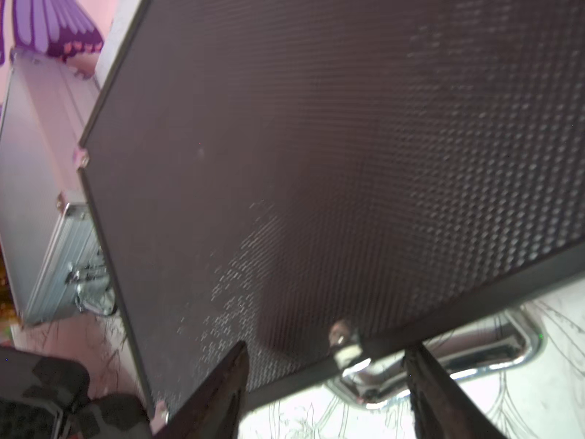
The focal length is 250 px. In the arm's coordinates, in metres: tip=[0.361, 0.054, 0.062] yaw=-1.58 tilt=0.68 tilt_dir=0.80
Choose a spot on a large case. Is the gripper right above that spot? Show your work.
Large case: at (41, 215)
Going straight down, the gripper lands at: (328, 356)
Offset right in the picture: about -0.299 m
Offset up in the picture: about 0.046 m
Picture right, in the arm's axes = (cos(yaw), sin(yaw)) = (cos(-1.58), sin(-1.58)) = (-0.009, -1.000)
Picture up, in the arm's axes = (-sin(yaw), cos(yaw)) = (1.000, -0.009)
Move = offset right * picture right + offset up * picture up = -0.299 * (-0.009, -1.000) + 0.046 * (1.000, -0.009) = (0.049, 0.299) m
New position = tip + move = (0.361, 0.054) + (0.049, 0.299) = (0.410, 0.353) m
Length of the move = sqrt(0.049^2 + 0.299^2) = 0.303 m
Lined up (within 0.02 m)? 0.303 >= 0.02, so no
